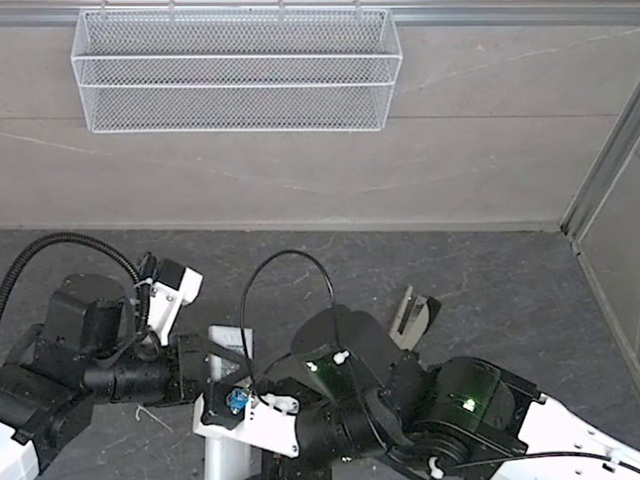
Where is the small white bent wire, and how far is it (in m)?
(137, 415), 0.988 m
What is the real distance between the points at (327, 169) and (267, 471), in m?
0.707
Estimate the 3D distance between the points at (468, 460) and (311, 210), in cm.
80.8
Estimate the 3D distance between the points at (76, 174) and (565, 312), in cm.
86.3
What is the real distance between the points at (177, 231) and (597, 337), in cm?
72.9
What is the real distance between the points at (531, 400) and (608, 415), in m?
0.638
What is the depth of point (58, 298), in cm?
56.3
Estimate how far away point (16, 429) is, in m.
0.518
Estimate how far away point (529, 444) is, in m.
0.453
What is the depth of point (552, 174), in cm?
118.0
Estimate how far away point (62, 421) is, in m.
0.540
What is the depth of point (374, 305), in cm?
112.4
